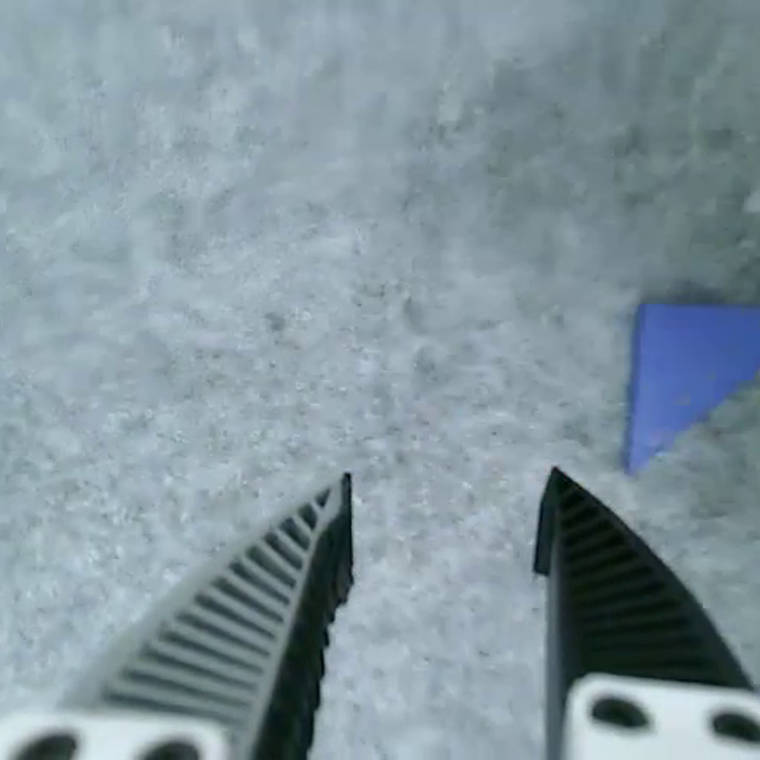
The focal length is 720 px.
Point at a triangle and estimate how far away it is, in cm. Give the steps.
Position in the image: (699, 372)
Edge pixels: (655, 304), (727, 395)
Size in pixels = √((727 − 655)² + (395 − 304)²) = 116 px
Actual size ≈ 3.3 cm
Distance = focal length × actual size ÷ size in pixels = 720 × 3.3 ÷ 116 = 20.5 cm
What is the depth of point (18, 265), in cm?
20.9
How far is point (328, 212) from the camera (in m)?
0.201
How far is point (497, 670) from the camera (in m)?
0.232
